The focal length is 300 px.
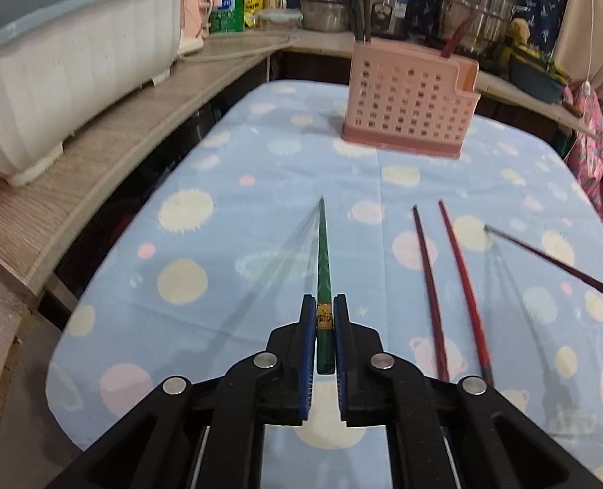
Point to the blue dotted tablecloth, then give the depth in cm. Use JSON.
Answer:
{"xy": [246, 211], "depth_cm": 30.6}

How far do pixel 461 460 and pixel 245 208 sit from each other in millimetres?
291

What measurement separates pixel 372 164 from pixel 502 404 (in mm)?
351

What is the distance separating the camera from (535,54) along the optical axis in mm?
576

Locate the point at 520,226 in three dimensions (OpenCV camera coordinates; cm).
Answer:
(27.7, -1.9, 30.3)

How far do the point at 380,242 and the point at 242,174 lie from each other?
0.591 ft

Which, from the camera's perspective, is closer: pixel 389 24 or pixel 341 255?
pixel 341 255

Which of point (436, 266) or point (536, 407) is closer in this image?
point (536, 407)

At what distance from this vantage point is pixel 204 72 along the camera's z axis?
17.09 inches

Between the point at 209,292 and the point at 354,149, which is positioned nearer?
the point at 209,292

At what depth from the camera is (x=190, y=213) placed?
0.992ft

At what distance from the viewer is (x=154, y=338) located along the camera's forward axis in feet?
0.696

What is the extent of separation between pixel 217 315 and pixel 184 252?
77 mm

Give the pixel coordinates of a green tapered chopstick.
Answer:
(323, 259)

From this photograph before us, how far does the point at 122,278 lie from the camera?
0.807 ft

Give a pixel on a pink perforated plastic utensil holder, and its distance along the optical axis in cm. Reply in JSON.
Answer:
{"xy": [408, 110], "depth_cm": 35.1}

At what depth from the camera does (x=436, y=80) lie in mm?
310

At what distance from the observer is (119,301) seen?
230 millimetres

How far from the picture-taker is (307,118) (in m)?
0.445

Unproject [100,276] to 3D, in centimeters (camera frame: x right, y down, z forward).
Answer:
(-19.9, 3.4, 24.5)
